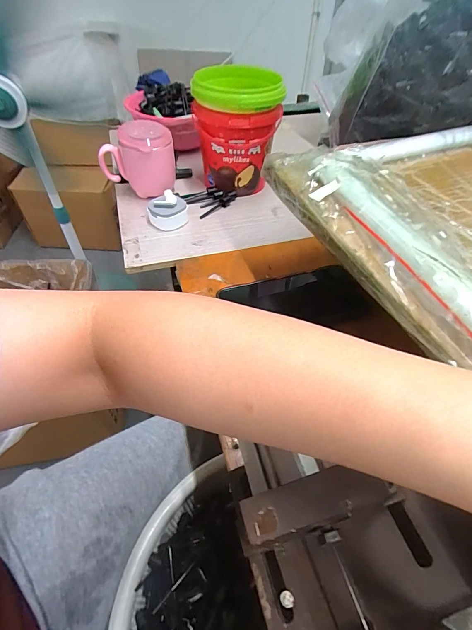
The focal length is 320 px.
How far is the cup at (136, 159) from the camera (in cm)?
51.4
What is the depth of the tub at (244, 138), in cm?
52.5
